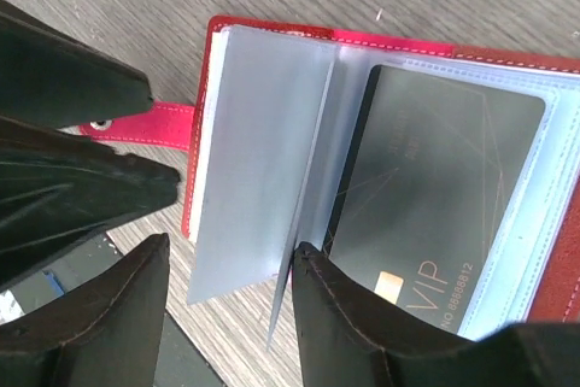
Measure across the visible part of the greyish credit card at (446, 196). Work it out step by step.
Real size ~ 5.5 cm
Edge pixels: (346, 160), (502, 217)
Size in pixels = sqrt((502 - 346)**2 + (217 - 160)**2) = 166 px
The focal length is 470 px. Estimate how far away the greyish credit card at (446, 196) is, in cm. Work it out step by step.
Distance = focal length * real size / size in pixels = 470 * 5.5 / 166 = 15.6 cm
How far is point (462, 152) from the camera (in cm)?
15.5
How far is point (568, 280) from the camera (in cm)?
14.5
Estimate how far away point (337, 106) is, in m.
0.176
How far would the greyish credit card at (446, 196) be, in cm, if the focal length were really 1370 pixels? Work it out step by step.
Distance = focal length * real size / size in pixels = 1370 * 5.5 / 166 = 45.4 cm
